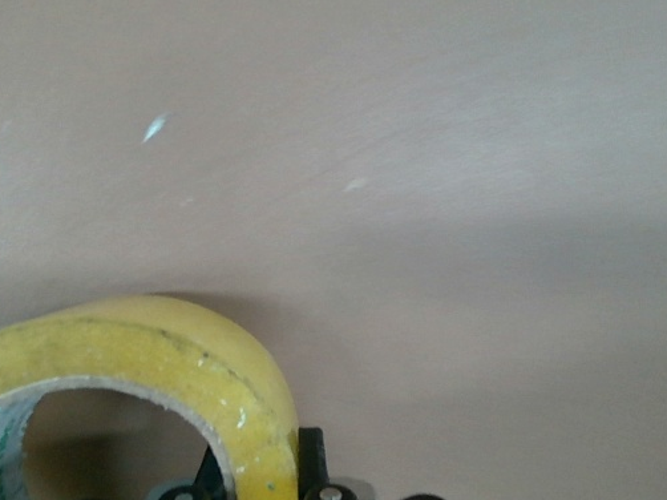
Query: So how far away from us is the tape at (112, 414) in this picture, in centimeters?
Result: About 17.7 cm.
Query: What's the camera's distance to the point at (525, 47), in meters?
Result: About 0.188 m.
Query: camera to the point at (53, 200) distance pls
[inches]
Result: About 6.5 in.
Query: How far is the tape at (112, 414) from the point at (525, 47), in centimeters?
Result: About 19.6 cm.
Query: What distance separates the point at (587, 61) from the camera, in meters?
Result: About 0.191 m.
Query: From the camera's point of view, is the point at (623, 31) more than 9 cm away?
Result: Yes.
